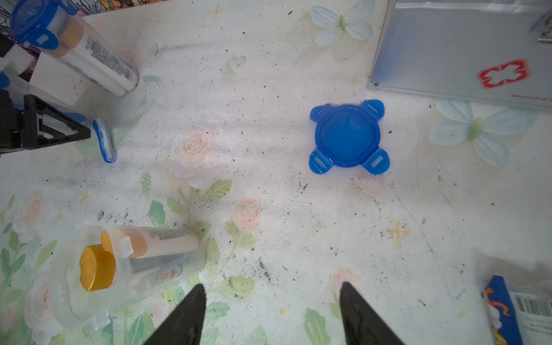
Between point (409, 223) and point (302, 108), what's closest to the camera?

point (409, 223)

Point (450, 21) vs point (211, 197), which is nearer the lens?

point (450, 21)

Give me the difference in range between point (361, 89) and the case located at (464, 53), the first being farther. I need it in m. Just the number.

0.090

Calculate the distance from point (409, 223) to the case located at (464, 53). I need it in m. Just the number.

0.178

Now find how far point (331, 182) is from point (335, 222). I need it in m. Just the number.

0.051

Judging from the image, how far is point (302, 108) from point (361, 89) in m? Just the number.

0.090

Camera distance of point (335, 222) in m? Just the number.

0.262

